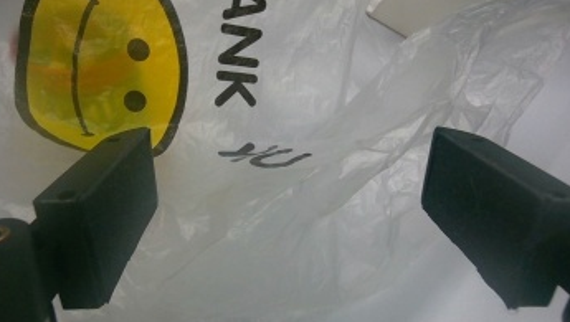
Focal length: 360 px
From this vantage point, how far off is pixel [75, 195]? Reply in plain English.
Seen from the camera, pixel [75, 195] lies at a depth of 6.5 cm.
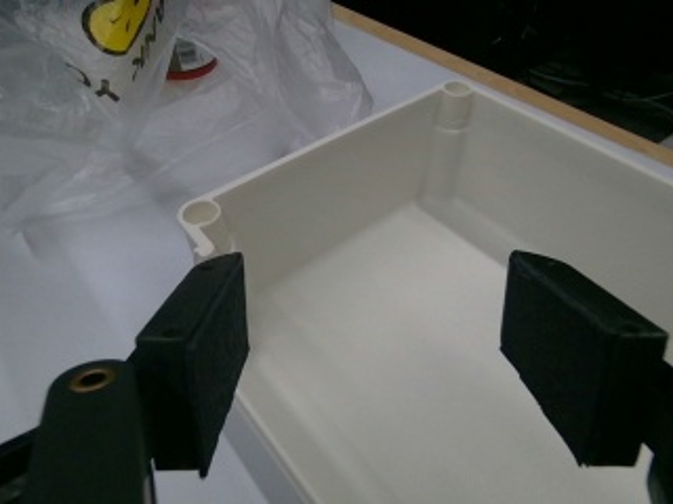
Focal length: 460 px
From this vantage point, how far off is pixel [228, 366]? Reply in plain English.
Seen from the camera, pixel [228, 366] lies at a depth of 8.5 cm.
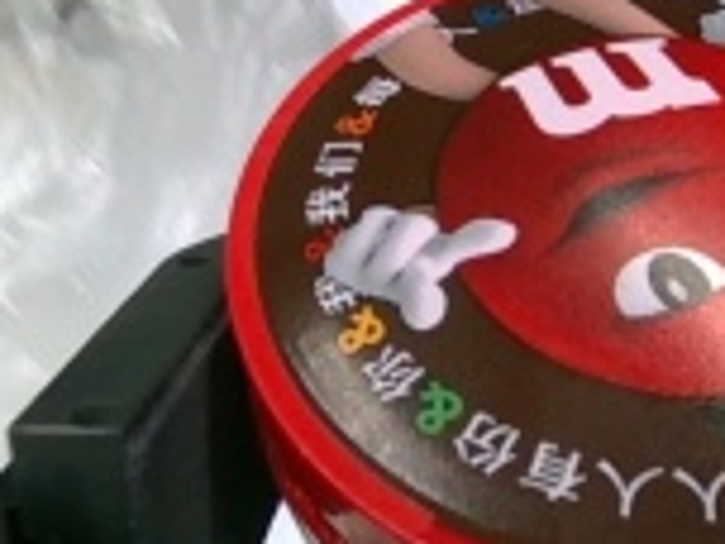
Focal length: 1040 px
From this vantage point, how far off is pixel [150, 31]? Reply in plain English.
Seen from the camera, pixel [150, 31] lies at a depth of 27.0 cm.
